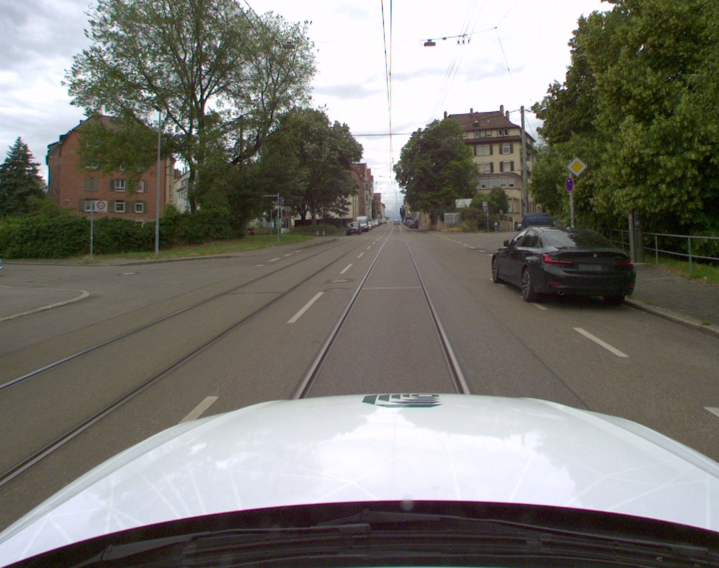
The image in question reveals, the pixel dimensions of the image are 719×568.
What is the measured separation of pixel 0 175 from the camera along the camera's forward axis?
52.6 metres

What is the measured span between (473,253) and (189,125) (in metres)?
23.2

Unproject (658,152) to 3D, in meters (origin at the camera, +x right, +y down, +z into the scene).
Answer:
(8.42, -3.60, 12.21)

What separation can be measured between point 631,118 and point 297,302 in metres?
10.4

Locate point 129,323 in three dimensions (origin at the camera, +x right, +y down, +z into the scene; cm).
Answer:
(-364, 57, 796)

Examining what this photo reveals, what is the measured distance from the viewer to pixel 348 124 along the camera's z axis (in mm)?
60398

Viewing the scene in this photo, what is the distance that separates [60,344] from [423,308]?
524 cm

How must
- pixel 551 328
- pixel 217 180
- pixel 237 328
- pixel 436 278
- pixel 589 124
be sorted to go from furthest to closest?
pixel 217 180 > pixel 589 124 > pixel 436 278 > pixel 237 328 > pixel 551 328

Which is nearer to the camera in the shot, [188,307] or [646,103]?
[188,307]

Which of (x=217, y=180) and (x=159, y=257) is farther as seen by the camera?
(x=217, y=180)

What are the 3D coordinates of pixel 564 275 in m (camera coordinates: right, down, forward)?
(3.53, -0.15, 7.88)

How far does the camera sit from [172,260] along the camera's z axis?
900 inches

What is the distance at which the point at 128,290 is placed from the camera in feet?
39.9

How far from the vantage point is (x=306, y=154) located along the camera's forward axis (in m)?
52.8

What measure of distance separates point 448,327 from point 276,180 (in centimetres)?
3194

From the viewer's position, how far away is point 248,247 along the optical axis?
26523 mm

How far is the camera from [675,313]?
23.5 feet

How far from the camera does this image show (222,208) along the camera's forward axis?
99.9ft

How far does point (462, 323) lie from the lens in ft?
22.1

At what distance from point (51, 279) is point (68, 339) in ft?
35.2

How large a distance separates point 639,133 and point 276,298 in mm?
10636

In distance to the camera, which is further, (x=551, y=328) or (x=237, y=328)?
(x=237, y=328)

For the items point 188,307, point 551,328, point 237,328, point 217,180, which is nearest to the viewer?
point 551,328
